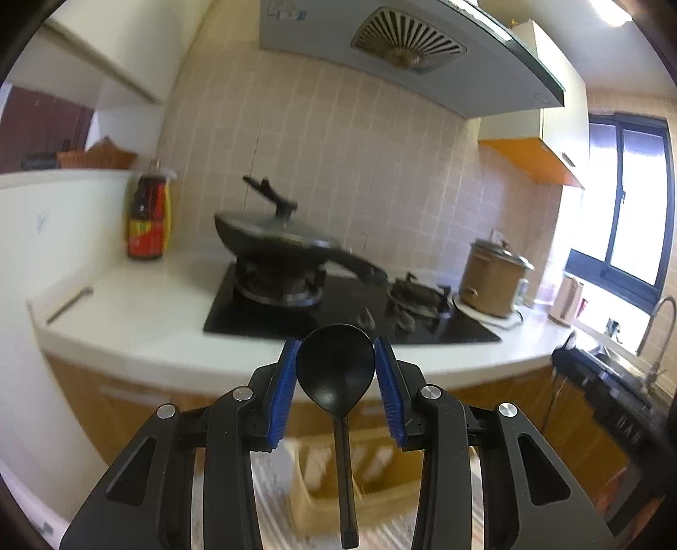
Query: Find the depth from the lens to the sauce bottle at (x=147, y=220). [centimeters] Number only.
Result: 56
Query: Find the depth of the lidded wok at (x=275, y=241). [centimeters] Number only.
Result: 47
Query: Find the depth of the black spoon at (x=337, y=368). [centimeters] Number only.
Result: 11
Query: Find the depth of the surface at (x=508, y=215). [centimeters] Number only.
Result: 110
